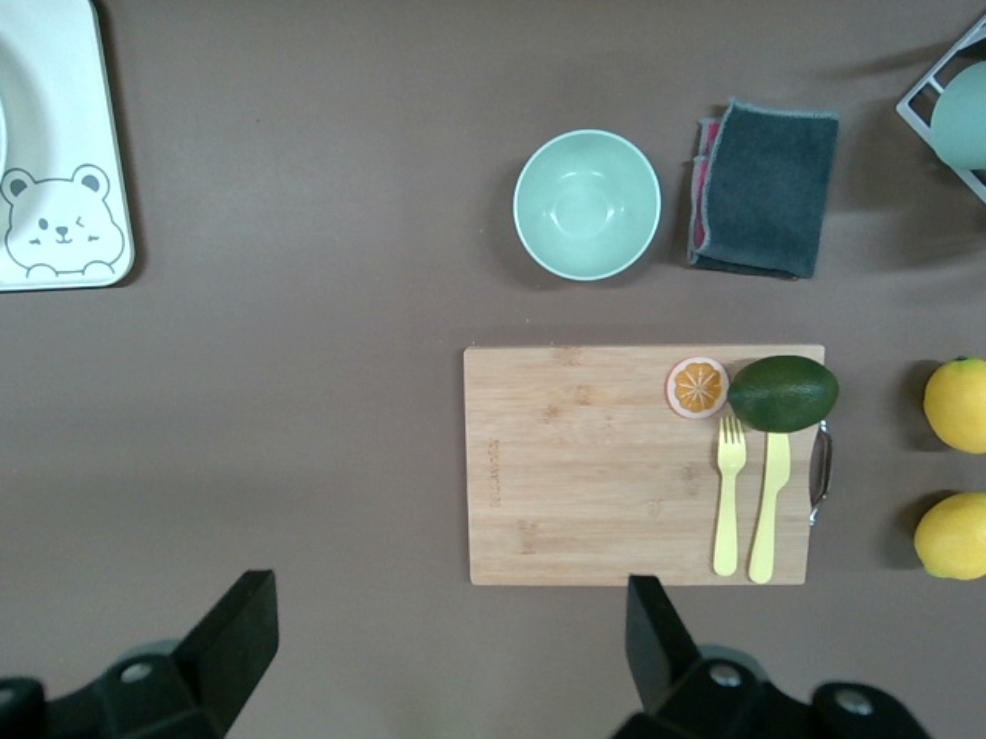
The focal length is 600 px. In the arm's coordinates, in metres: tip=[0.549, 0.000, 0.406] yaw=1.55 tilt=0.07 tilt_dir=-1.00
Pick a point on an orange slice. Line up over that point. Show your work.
Orange slice: pixel (697, 385)
Spot straight below the gripper: (503, 371)
Offset right in the image ~ 0.176 m
Offset up in the image ~ -0.013 m
Image right, in the arm's axes = (cos(yaw), sin(yaw)) = (cos(1.55), sin(1.55)) = (0.021, 1.000)
Image up, in the arm's axes = (-sin(yaw), cos(yaw)) = (-1.000, 0.021)
Move = offset right * image right + offset up * image up = 0.176 * (0.021, 1.000) + (-0.013) * (-1.000, 0.021) = (0.017, 0.176) m
New position = tip + move = (0.549, 0.000) + (0.017, 0.176) = (0.566, 0.176) m
Length of the move = sqrt(0.017**2 + 0.176**2) = 0.177 m
Lined up before the move (within 0.02 m)? 0.177 >= 0.02, so no
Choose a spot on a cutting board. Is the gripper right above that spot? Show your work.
Cutting board: pixel (593, 484)
Spot straight below the gripper: (503, 371)
Offset right in the image ~ 0.084 m
Offset up in the image ~ -0.110 m
Image right, in the arm's axes = (cos(yaw), sin(yaw)) = (cos(1.55), sin(1.55)) = (0.021, 1.000)
Image up, in the arm's axes = (-sin(yaw), cos(yaw)) = (-1.000, 0.021)
Move = offset right * image right + offset up * image up = 0.084 * (0.021, 1.000) + (-0.110) * (-1.000, 0.021) = (0.112, 0.082) m
New position = tip + move = (0.549, 0.000) + (0.112, 0.082) = (0.661, 0.082) m
Length of the move = sqrt(0.112**2 + 0.082**2) = 0.139 m
Lined up (within 0.02 m)? 0.139 >= 0.02, so no
